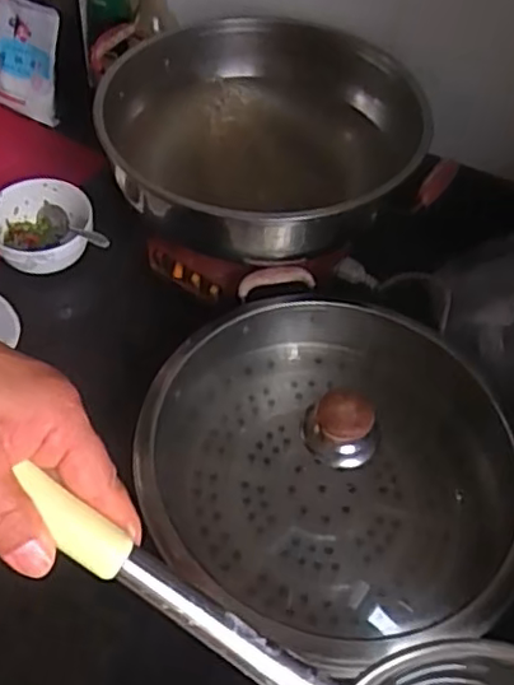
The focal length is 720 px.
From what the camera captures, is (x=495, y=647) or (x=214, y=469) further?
(x=214, y=469)

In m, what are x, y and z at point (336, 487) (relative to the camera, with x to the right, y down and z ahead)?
(0.075, 0.137, 0.700)

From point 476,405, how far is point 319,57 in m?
0.40

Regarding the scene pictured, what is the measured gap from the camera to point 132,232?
0.92 metres

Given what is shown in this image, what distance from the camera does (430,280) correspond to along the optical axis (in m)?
0.77

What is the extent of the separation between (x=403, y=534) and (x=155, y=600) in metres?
0.39

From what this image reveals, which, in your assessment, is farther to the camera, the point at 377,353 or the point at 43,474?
the point at 377,353

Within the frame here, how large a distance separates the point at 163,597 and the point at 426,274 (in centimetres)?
52.8

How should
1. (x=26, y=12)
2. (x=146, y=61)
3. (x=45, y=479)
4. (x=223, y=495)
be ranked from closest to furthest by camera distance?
(x=45, y=479) < (x=223, y=495) < (x=146, y=61) < (x=26, y=12)

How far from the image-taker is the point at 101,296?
89.9 cm

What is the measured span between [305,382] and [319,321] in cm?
6.7

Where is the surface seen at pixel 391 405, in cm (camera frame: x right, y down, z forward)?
(14.6, 6.8, 80.3)

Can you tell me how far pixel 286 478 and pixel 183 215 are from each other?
27.3 cm

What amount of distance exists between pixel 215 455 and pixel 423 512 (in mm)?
202

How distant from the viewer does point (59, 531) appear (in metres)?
0.33

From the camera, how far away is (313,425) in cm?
60.7

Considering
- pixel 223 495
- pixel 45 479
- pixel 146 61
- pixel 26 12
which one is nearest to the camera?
pixel 45 479

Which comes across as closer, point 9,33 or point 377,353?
point 377,353

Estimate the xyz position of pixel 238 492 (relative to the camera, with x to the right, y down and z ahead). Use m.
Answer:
(-0.018, 0.141, 0.685)

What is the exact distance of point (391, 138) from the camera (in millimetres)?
781

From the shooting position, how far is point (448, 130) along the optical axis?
3.672 ft

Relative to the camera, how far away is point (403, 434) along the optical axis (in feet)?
2.67

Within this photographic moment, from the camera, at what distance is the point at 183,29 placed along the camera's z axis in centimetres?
75.6
